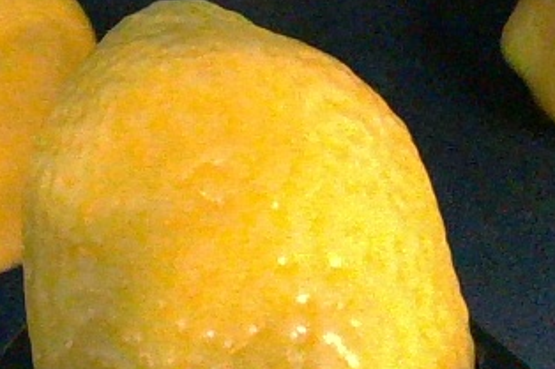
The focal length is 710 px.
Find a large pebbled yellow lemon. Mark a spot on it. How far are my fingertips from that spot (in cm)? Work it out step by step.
Where the fingertips would meet: at (251, 329), depth: about 10.0 cm
Large pebbled yellow lemon: at (250, 311), depth: about 7.1 cm
Ahead = object depth - fingertip depth = 7.1 - 10.0 = -2.9 cm
Right of the fingertips: about -0.2 cm
Down from the fingertips: about -0.8 cm
Distance = sqrt(ahead^2 + right^2 + down^2) = sqrt((-2.9)^2 + (-0.2)^2 + (-0.8)^2) = 3.0 cm
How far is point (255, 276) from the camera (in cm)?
7.1
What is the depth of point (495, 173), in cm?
19.0
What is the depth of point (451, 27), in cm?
20.1
